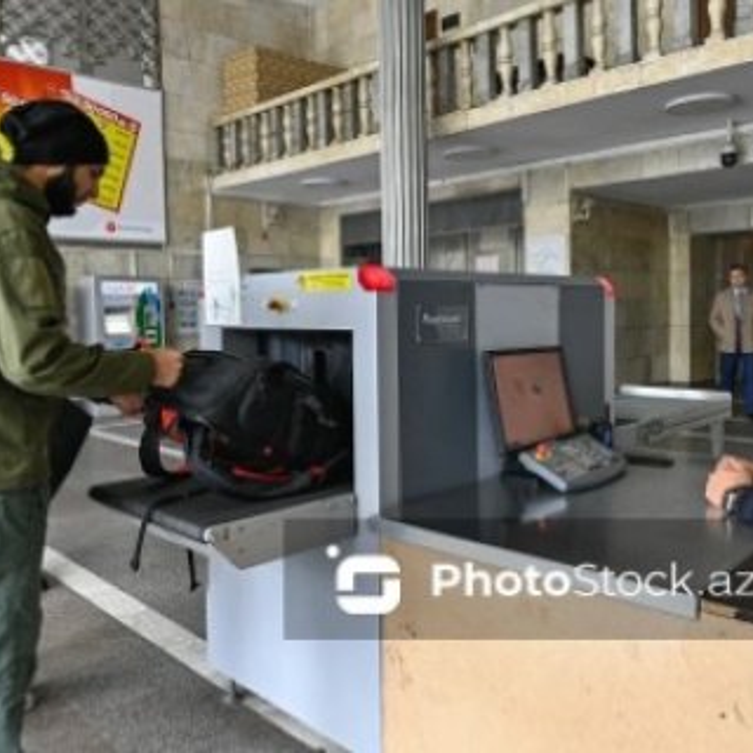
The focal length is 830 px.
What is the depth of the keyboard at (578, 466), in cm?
182.2
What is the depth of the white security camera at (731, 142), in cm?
618.2
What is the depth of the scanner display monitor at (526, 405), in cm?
189.0
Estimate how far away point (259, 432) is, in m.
1.562
